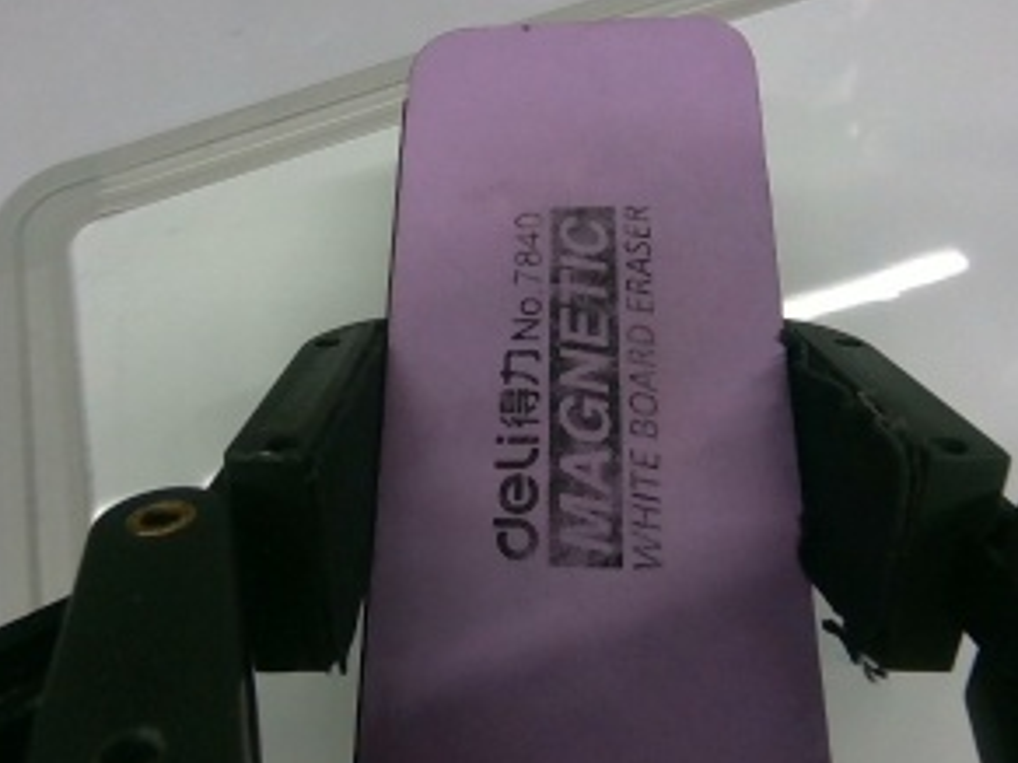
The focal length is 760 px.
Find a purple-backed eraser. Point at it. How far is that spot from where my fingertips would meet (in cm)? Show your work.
Where the fingertips would meet: at (572, 404), depth ~ 11.4 cm
Purple-backed eraser: at (592, 631), depth ~ 7.7 cm
Ahead = object depth - fingertip depth = 7.7 - 11.4 = -3.7 cm
Right of the fingertips ~ -0.1 cm
Down from the fingertips ~ 2.1 cm
Straight-line distance = sqrt(ahead**2 + right**2 + down**2) = sqrt((-3.7)**2 + (-0.1)**2 + 2.1**2) = 4.3 cm
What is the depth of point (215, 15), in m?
0.20
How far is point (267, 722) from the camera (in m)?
0.12
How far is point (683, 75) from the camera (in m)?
0.10
